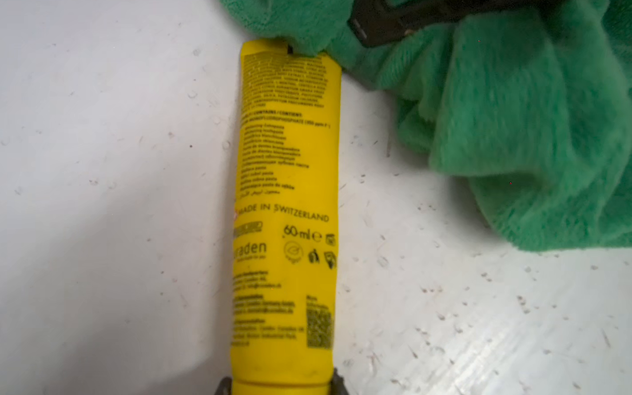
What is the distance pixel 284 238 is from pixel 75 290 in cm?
8.1

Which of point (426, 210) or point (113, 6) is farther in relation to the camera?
point (113, 6)

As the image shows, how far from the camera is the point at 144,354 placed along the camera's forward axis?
93 millimetres

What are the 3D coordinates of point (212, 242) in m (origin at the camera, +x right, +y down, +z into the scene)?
(-0.039, 0.016, 0.107)

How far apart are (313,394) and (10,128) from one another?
159mm

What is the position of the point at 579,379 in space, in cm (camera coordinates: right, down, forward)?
(8.3, 5.5, 10.3)

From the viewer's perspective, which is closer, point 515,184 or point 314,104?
point 515,184

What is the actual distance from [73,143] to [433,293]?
153 mm

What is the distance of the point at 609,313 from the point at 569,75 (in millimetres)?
77

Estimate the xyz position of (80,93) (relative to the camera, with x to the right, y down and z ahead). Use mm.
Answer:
(-105, -44, 123)

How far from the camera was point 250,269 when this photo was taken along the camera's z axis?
0.090 meters

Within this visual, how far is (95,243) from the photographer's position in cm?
10.3

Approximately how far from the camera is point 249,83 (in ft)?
0.389

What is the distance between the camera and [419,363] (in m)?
0.101

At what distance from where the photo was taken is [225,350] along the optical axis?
9.6cm

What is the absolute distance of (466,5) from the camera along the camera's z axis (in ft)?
0.308

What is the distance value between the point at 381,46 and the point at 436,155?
0.151 feet

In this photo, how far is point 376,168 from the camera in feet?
0.400

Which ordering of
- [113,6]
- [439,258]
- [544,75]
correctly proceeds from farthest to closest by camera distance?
[113,6], [439,258], [544,75]

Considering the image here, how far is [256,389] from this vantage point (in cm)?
7.7

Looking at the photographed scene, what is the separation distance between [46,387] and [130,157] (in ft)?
0.274

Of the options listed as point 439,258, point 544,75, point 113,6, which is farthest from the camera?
point 113,6

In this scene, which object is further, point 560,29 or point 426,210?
point 426,210
